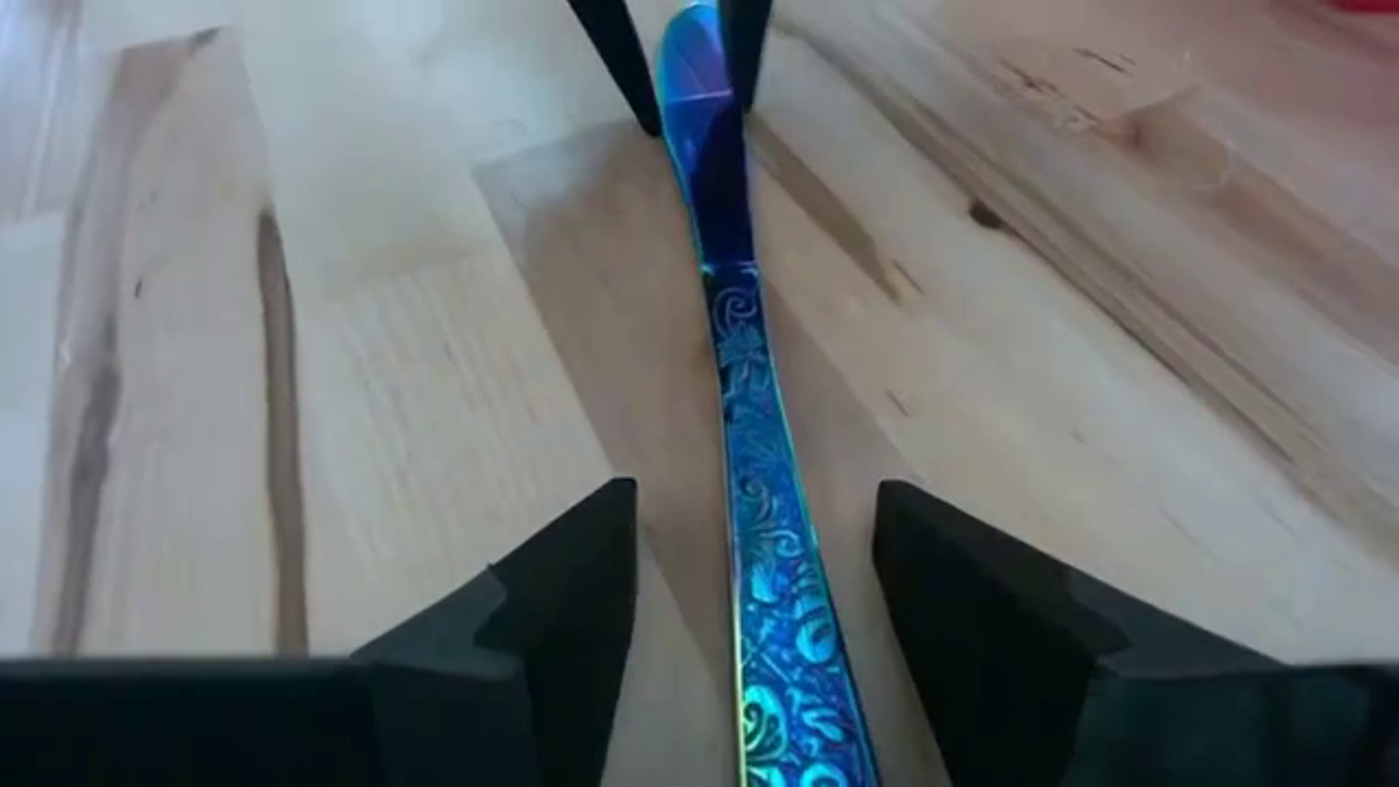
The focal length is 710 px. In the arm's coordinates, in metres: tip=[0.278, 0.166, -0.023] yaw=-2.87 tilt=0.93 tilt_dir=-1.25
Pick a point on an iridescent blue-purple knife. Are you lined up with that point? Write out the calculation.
Iridescent blue-purple knife: at (803, 739)
Going straight down, the gripper lands at: (763, 510)
Offset right in the image ≈ 0.003 m
Offset up in the image ≈ -0.033 m
Image right, in the arm's axes = (cos(yaw), sin(yaw)) = (cos(-2.87), sin(-2.87)) = (-0.963, -0.268)
Image up, in the arm's axes = (-sin(yaw), cos(yaw)) = (0.268, -0.963)
Move = offset right * image right + offset up * image up = 0.003 * (-0.963, -0.268) + (-0.033) * (0.268, -0.963) = (-0.012, 0.031) m
Target = tip + move = (0.278, 0.166) + (-0.012, 0.031) = (0.266, 0.197) m
Length of the move = sqrt((-0.012)^2 + 0.031^2) = 0.033 m
Lined up (within 0.02 m)? 0.033 >= 0.02, so no
